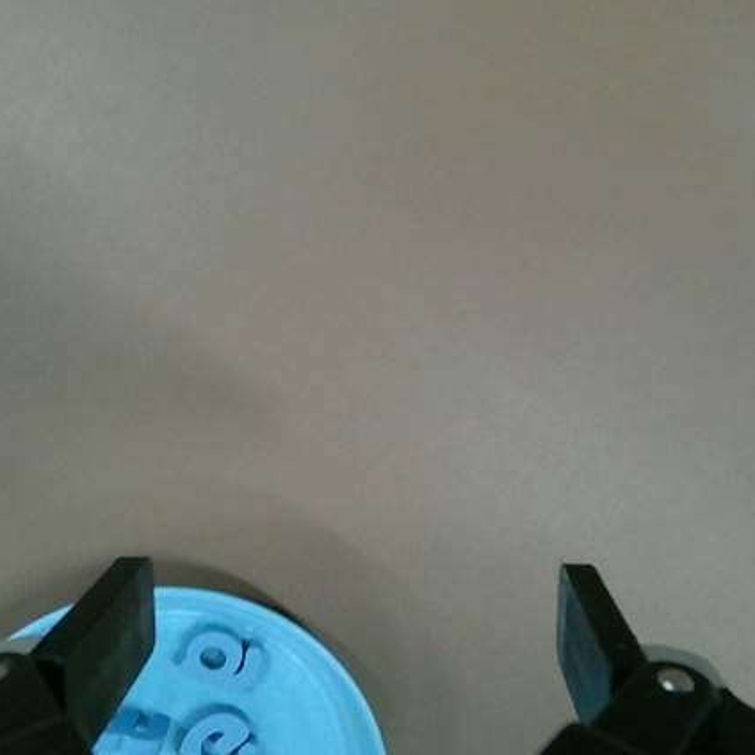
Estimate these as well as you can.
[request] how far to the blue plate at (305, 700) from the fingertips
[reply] 0.179 metres
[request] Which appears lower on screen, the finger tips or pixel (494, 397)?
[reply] the finger tips
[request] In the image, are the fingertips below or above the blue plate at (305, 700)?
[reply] above
